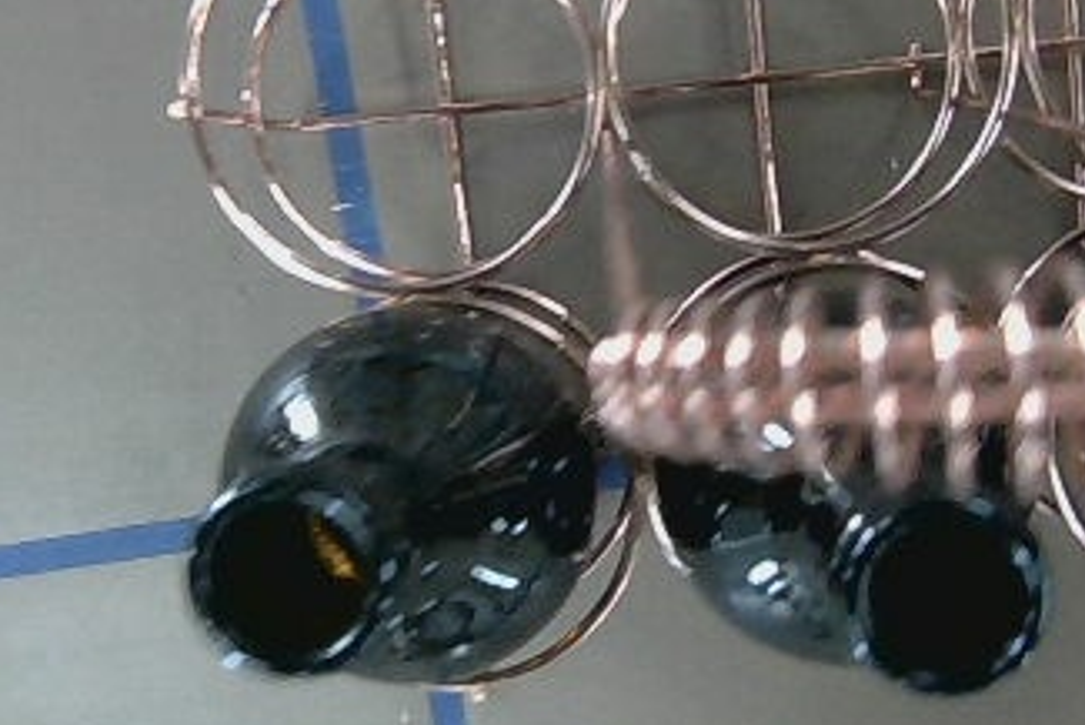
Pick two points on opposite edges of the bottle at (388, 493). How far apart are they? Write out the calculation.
Real span ≈ 6.8 cm
Endpoints: (227, 440), (578, 557)
Span in the image = √((578 − 227)² + (557 − 440)²) = 370 px
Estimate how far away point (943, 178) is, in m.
0.432
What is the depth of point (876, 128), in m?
0.431
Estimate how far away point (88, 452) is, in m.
0.445
